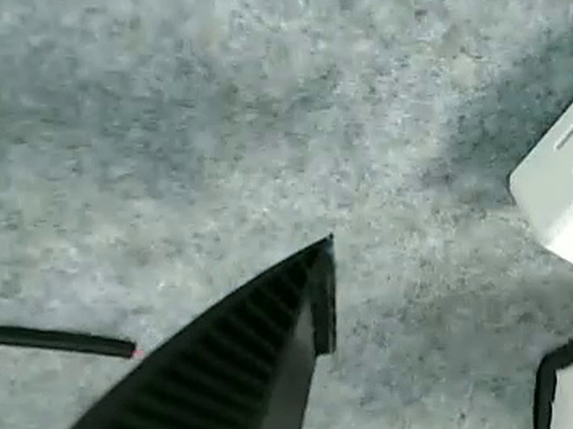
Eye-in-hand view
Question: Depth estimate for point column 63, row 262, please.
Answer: Around 18.0 cm

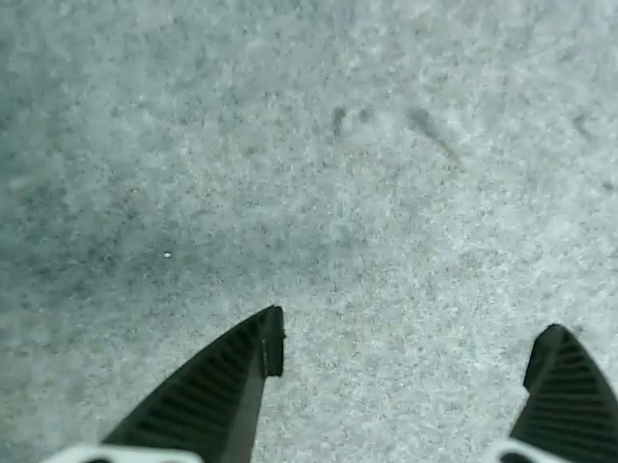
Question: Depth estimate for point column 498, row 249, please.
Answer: Around 17.1 cm

